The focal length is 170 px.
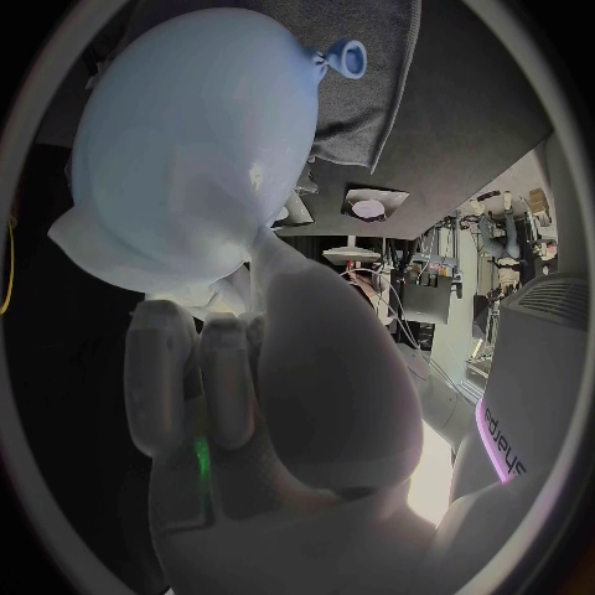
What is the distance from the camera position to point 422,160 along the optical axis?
17.7 centimetres

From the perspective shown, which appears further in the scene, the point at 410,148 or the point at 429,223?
the point at 429,223

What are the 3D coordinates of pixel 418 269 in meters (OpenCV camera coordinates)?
(1.046, -0.186, 1.153)

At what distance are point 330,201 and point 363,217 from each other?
0.120m

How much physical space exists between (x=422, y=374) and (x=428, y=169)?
12.93 inches

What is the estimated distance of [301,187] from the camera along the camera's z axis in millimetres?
324

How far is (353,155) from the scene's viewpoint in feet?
0.680

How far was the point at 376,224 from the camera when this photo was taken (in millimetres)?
477

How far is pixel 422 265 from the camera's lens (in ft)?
3.696

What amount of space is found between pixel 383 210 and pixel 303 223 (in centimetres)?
23.6

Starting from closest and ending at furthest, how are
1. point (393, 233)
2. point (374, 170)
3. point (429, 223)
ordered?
point (374, 170), point (429, 223), point (393, 233)

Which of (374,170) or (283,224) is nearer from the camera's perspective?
(374,170)

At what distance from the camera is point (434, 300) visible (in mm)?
1107

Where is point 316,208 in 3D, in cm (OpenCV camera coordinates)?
(6.5, -19.1, 42.3)

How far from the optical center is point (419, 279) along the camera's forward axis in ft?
3.867

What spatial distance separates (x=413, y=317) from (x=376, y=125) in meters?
1.429

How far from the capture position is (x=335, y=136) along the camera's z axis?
0.565ft

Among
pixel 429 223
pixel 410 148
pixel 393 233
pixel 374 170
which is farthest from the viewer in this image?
pixel 393 233

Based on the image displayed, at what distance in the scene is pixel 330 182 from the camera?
11.74 inches

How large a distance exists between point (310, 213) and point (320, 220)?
5.7 cm

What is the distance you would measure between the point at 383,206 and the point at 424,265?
114.6cm

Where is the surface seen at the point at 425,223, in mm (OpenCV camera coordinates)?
(388, -172, 378)

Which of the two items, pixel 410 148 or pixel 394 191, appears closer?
pixel 410 148
